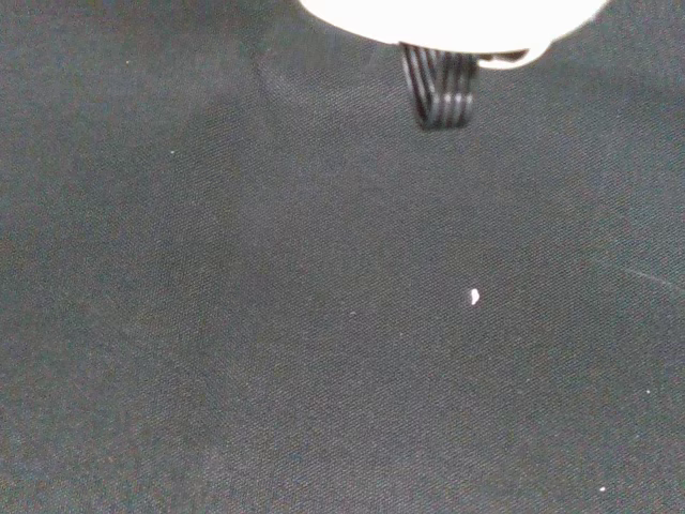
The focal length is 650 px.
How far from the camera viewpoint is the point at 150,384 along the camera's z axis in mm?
184

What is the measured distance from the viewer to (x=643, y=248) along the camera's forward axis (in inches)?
7.79

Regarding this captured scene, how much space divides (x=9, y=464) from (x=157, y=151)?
0.096 metres

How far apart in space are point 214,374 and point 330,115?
8.5 cm

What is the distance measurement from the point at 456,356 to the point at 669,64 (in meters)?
0.115

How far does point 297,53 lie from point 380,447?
0.396 ft

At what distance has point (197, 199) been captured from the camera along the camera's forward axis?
19.3 centimetres

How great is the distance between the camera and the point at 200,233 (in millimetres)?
192

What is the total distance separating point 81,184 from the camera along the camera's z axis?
193 millimetres

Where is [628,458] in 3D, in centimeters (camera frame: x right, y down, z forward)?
(8.0, 5.7, 18.7)

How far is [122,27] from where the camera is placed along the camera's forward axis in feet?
0.661

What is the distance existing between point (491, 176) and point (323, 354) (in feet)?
0.244

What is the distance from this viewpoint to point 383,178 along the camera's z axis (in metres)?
0.197

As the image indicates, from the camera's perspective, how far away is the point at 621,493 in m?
0.185

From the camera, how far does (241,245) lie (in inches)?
7.55

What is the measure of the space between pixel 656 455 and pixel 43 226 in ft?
0.614

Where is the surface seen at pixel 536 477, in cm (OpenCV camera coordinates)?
(5.4, 6.1, 18.5)

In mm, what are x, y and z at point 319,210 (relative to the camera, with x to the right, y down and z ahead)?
(-8, -14, 195)
